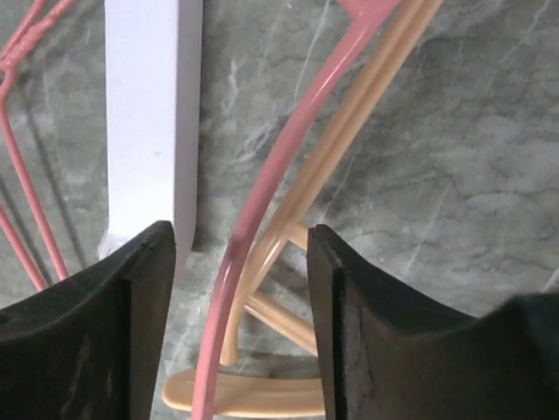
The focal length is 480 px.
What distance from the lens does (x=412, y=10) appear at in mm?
129

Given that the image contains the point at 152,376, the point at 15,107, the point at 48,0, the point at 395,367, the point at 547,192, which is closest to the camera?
the point at 395,367

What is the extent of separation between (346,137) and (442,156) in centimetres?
3.4

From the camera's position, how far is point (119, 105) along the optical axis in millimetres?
168

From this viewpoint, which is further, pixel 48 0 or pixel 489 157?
pixel 48 0

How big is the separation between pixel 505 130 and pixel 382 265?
0.062 metres

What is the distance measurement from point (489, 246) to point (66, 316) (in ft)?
0.446

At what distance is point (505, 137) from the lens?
15.3 cm

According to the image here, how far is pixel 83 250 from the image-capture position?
0.723ft

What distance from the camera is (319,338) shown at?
0.124 metres

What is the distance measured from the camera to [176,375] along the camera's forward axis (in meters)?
0.211

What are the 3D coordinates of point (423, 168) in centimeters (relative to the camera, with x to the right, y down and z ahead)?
(4.8, -1.4, 16.3)

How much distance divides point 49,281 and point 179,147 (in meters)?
0.113

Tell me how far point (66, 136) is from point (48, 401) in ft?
0.547

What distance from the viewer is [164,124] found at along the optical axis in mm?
166

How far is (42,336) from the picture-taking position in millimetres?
65

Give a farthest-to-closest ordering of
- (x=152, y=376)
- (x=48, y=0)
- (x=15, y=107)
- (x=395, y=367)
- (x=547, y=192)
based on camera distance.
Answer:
(x=15, y=107) > (x=48, y=0) > (x=547, y=192) > (x=152, y=376) > (x=395, y=367)

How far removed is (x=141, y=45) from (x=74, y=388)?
4.81 inches

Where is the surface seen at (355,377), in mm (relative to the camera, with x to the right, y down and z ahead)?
(12, 27, 82)

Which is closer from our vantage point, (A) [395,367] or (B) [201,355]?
(A) [395,367]

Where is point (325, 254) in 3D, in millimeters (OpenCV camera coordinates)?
(11, 10, 116)

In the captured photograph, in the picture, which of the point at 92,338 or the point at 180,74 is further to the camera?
the point at 180,74

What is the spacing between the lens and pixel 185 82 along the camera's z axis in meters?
0.167
